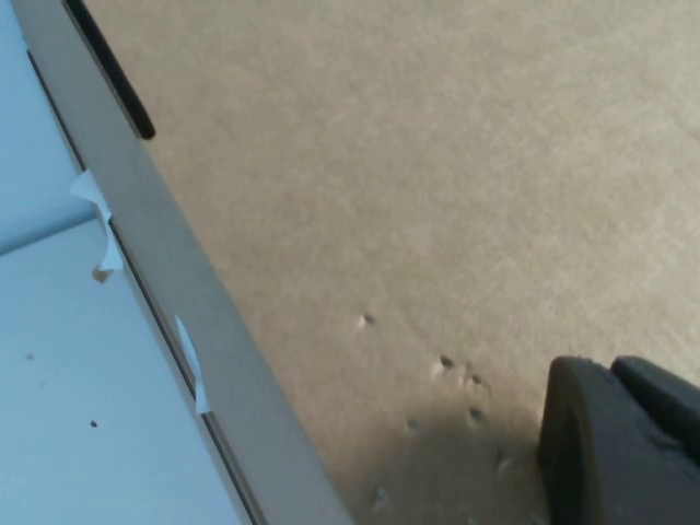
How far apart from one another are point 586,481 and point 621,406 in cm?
1.9

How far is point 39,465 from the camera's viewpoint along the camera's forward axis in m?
0.379

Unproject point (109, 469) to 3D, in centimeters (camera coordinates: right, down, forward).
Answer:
(-13.3, 11.3, 38.1)

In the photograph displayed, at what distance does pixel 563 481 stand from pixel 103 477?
336 millimetres

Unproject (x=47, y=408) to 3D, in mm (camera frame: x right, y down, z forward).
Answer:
(-174, 81, 394)

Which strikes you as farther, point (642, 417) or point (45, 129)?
point (45, 129)

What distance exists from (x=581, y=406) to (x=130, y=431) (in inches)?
13.50

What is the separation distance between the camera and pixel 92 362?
41.0cm

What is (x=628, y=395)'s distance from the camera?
102mm

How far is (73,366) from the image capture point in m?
0.408

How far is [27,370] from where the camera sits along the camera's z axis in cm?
40.5

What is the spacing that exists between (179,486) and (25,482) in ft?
0.279

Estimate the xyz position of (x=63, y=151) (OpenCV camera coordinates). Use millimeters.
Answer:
(-166, -72, 398)

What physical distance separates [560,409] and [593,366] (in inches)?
0.52

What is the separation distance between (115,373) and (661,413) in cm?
36.5

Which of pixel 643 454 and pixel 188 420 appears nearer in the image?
pixel 643 454

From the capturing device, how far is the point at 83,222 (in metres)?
0.459

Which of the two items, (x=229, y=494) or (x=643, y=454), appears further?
(x=229, y=494)

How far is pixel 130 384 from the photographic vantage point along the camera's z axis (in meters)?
0.405

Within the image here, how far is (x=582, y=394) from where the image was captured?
0.331 feet

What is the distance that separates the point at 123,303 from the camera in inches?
16.92
